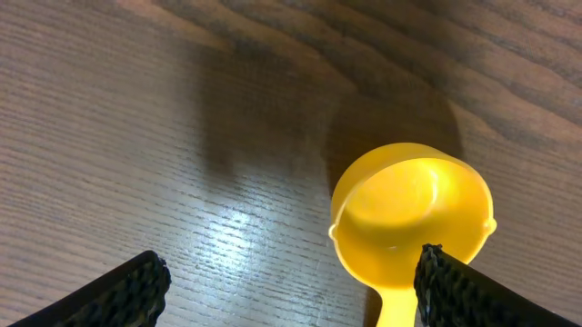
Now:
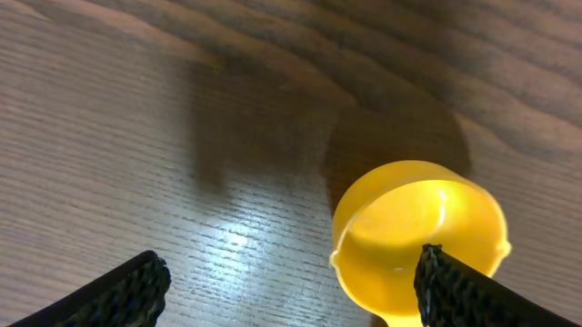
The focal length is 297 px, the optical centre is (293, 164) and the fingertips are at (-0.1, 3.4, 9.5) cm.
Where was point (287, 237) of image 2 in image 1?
[288, 216]
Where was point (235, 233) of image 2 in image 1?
[238, 211]
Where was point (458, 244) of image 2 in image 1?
[448, 223]
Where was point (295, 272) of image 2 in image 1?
[294, 249]
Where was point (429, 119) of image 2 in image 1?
[424, 106]
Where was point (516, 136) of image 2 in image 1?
[506, 125]
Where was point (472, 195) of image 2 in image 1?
[462, 174]
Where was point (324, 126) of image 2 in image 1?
[326, 110]
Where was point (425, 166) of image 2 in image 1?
[419, 147]
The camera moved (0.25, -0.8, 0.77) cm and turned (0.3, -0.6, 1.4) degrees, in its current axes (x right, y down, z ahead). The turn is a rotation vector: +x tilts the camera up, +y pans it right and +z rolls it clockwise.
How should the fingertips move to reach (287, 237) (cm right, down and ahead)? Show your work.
Match in image 1: (288, 216)
Lens distortion: small
With the camera's turn undone = (288, 216) rotated by (-0.3, 0.6, -1.4) degrees = (292, 218)
Disparity in y = 218 − 237 = -19 px
Pixels from centre = 218 − 164 = 54 px
Depth = (focal length × move down − pixels from centre × move ahead) / disparity = (297 × (-0.8) − 54 × 0.77) / (-19) = (-237.6 − 41.58) / (-19) = -279.18 / (-19) = 14.7 cm
Right of the camera = (x − centre x) × depth / focal length = (287 − 293) × 14.7 / 297 = -0.3 cm
Down from the camera = (y − centre y) × depth / focal length = (237 − 164) × 14.7 / 297 = 3.6 cm
Offset = (right, down, depth) − fingertips = (-0.3, 3.6, 14.7) − (-0.1, 3.4, 9.5) = (-0.2, 0.2, 5.2) cm
Would the fingertips close on that exact spot? no
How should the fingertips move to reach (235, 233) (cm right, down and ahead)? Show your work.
Match in image 1: (238, 211)
Lens distortion: small
With the camera's turn undone = (238, 211) rotated by (-0.3, 0.6, -1.4) degrees = (242, 214)
Disparity in y = 214 − 233 = -19 px
Pixels from centre = 214 − 164 = 50 px
Depth = (focal length × move down − pixels from centre × move ahead) / disparity = (297 × (-0.8) − 50 × 0.77) / (-19) = (-237.6 − 38.5) / (-19) = -276.1 / (-19) = 14.5 cm
Right of the camera = (x − centre x) × depth / focal length = (235 − 293) × 14.5 / 297 = -2.8 cm
Down from the camera = (y − centre y) × depth / focal length = (233 − 164) × 14.5 / 297 = 3.4 cm
Offset = (right, down, depth) − fingertips = (-2.8, 3.4, 14.5) − (-0.1, 3.4, 9.5) = (-2.7, 0.0, 5.0) cm
Would the fingertips close on that exact spot? no
